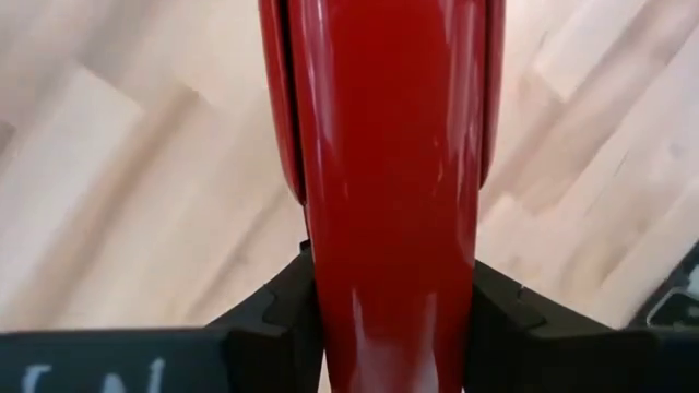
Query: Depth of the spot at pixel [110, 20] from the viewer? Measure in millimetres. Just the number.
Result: 196
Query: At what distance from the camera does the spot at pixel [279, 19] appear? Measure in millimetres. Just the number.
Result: 60
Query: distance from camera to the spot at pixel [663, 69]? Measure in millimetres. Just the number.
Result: 279
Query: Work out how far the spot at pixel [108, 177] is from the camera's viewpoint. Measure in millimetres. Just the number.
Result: 213
